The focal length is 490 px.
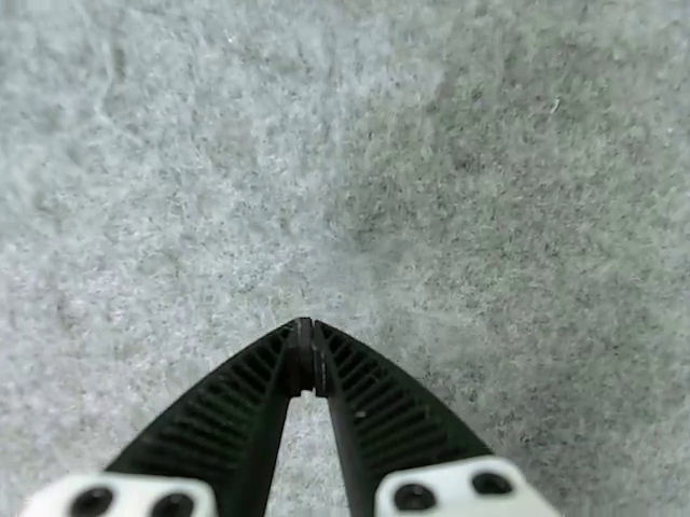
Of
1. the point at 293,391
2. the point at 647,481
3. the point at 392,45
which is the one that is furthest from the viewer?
the point at 647,481

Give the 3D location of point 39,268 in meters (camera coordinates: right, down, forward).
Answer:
(-0.092, 0.005, 0.155)

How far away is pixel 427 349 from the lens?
160 millimetres

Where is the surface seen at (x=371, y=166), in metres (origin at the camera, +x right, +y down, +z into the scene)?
(0.012, -0.027, 0.151)

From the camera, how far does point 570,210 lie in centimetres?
15.4

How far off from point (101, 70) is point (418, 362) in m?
0.13

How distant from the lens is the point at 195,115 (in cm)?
14.9

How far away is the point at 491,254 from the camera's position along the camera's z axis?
15.6 centimetres

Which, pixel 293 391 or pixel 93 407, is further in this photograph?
pixel 93 407

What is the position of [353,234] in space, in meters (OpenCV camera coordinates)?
(0.007, -0.006, 0.154)

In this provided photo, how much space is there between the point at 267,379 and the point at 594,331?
112 millimetres

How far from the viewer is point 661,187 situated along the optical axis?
0.502ft

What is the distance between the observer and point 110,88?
0.490 ft

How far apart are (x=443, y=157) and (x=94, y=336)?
0.12 m

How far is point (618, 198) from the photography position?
0.503 ft

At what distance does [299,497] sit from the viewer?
167mm

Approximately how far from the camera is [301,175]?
0.496ft

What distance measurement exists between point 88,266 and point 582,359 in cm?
16.1

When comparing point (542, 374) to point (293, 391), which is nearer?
point (293, 391)

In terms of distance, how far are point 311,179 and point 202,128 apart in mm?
36

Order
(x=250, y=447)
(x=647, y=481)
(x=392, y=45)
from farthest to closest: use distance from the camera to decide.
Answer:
1. (x=647, y=481)
2. (x=392, y=45)
3. (x=250, y=447)

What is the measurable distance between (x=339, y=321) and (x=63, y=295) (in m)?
0.09
